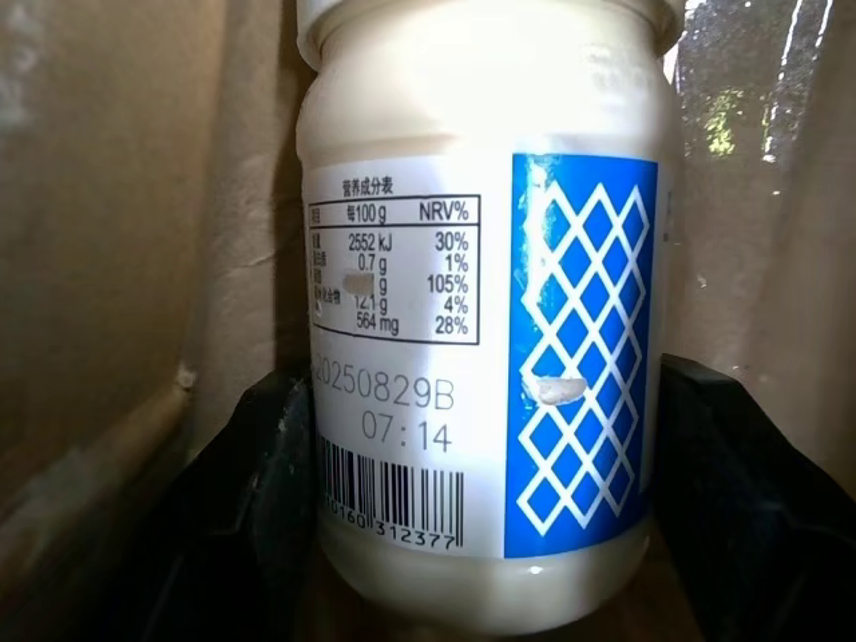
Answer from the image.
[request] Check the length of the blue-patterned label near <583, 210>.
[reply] about 50mm
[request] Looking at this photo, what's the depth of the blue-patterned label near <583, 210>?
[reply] about 63mm
